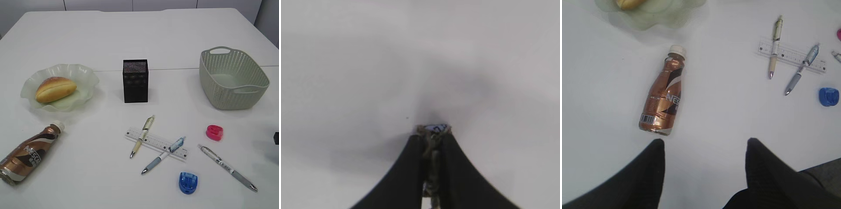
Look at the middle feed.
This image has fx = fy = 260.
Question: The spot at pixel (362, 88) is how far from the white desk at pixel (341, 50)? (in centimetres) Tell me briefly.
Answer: About 1.8 cm.

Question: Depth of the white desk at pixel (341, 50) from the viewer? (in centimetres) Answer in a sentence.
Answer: The depth is 10.5 cm.

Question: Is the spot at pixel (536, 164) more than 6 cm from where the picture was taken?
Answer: yes

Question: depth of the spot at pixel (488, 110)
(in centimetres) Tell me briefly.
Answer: Roughly 12.1 cm from the viewpoint.

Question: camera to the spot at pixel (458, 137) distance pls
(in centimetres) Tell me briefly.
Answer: About 12.6 cm.

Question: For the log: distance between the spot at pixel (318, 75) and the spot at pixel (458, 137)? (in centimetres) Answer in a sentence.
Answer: The distance is about 6.9 cm.

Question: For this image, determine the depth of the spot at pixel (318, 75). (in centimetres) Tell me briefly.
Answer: Close to 10.8 cm.

